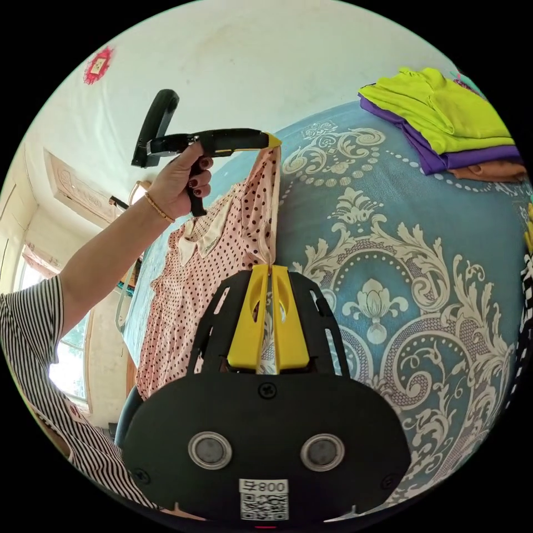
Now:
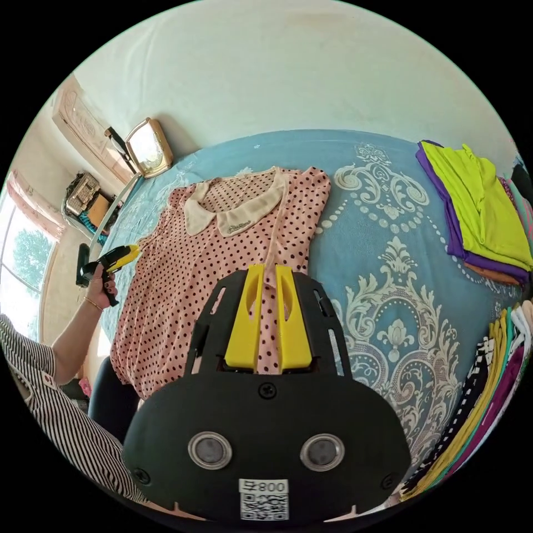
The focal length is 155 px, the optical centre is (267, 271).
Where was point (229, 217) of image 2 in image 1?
[205, 240]
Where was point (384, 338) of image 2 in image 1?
[354, 311]
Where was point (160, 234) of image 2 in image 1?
[165, 272]
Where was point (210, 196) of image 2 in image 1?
[195, 229]
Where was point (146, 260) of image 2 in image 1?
[158, 296]
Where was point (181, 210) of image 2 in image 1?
[177, 249]
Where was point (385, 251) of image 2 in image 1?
[336, 207]
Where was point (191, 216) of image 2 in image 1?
[183, 251]
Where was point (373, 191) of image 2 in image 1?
[319, 160]
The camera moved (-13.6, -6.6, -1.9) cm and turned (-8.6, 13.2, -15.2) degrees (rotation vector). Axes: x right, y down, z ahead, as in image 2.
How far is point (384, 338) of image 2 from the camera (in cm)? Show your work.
Same point in image 1: (354, 311)
Lens distortion: too large to triangulate
Depth ≈ 18.7 cm
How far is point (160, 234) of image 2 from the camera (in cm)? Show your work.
Same point in image 1: (165, 272)
Lens distortion: too large to triangulate
Depth ≈ 45.4 cm
